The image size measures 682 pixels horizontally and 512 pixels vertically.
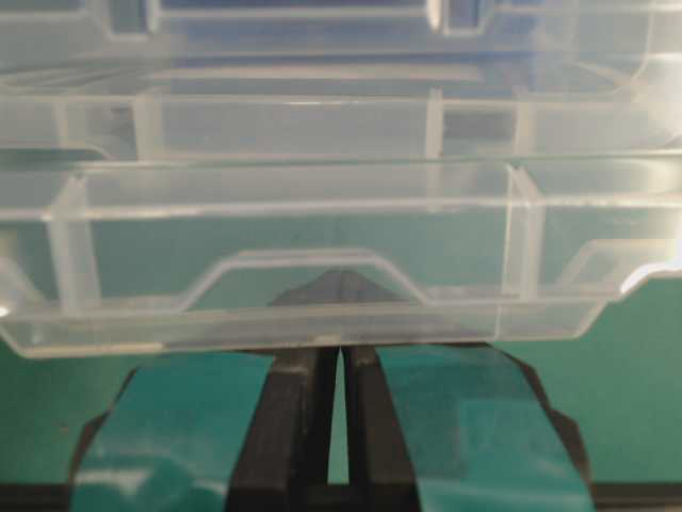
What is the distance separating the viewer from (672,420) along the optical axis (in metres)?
0.347

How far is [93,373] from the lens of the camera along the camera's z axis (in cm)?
37.8

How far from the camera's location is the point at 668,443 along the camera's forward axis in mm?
351

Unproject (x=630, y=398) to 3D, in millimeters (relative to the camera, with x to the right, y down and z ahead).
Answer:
(155, 76, 347)

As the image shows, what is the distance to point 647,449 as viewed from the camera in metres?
0.354

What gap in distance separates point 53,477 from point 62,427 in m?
0.035

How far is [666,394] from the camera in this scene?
34.3 cm

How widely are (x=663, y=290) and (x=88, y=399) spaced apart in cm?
31.1

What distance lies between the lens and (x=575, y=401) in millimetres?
353

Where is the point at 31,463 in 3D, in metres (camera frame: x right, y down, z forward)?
(-0.176, 0.126, 0.399)

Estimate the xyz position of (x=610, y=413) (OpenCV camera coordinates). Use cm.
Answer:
(14.6, 8.4, 35.1)

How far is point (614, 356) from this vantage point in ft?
1.121

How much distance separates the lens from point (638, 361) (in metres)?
0.340

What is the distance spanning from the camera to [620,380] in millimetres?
345
